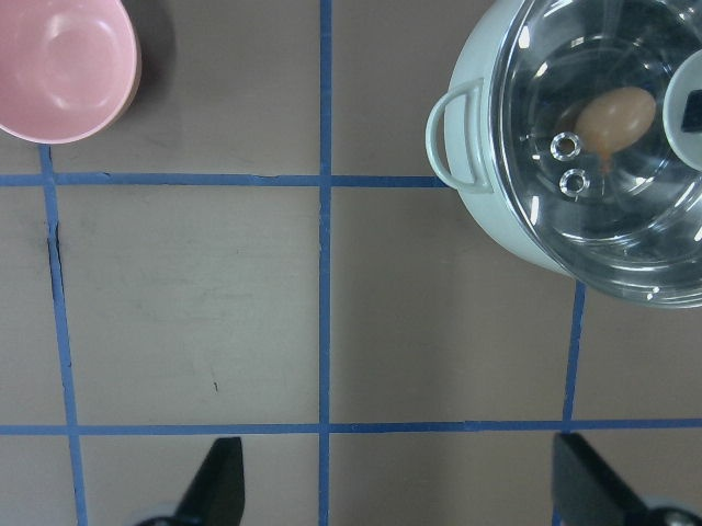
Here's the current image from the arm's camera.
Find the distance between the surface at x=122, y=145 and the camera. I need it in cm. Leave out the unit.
43
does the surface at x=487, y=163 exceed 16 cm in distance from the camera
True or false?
True
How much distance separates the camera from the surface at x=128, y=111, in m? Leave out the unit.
0.43
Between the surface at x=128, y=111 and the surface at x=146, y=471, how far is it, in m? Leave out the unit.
0.34
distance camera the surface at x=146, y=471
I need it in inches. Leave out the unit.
20
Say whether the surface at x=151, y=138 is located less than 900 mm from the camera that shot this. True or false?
True
